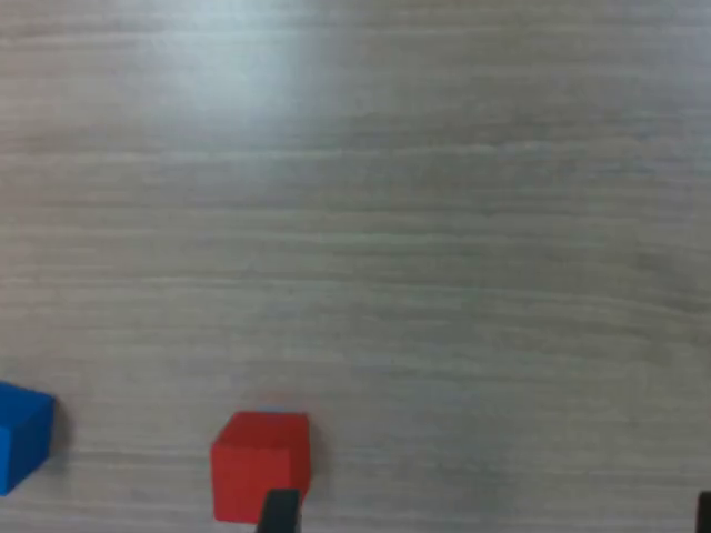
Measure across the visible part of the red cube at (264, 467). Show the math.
Physical span ≈ 3.4 cm
Edges: (211, 467), (310, 467)
Apparent span = 310 − 211 = 99 px
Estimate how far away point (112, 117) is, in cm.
21.8
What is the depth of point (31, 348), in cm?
23.9
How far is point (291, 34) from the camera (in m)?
0.206
